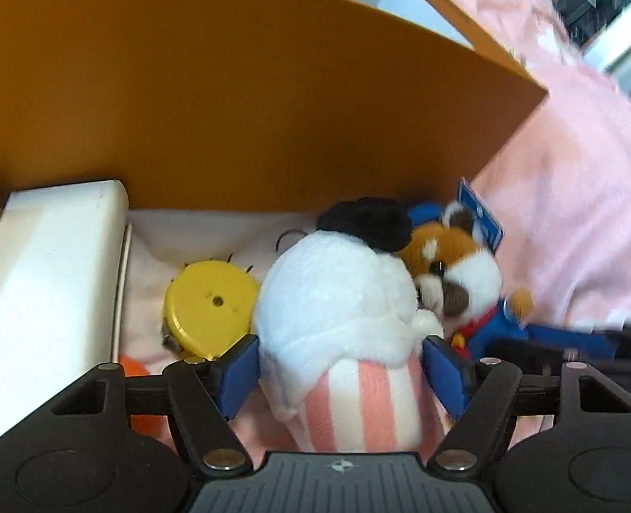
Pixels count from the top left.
Distance from camera to the round yellow plastic disc at (210,307): does it exceed 350 mm? Return a boolean.

false

Is distance camera to the cream rounded case at (38,278) smaller than 200 mm? Return a boolean.

true

Of point (201,414) and the white plush toy at (340,310), is the latter farther from the camera? Return a boolean.

true

How far off is the orange box at (212,93) from whoever took this picture, in mm? Digits only.

139

